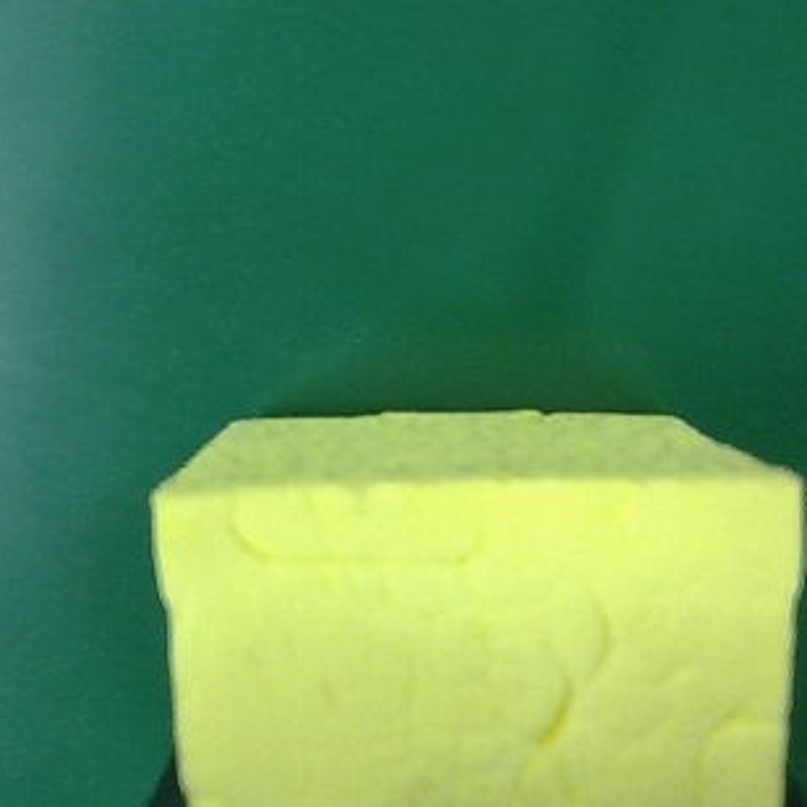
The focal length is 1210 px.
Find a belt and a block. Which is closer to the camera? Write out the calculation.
Belt: at (50, 197), depth ≈ 16.8 cm
Block: at (489, 654), depth ≈ 11.6 cm
Comparison: 11.6 < 16.8
Closer: block
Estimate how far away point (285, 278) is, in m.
0.17
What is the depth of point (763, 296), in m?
0.16
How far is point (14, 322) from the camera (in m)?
0.17
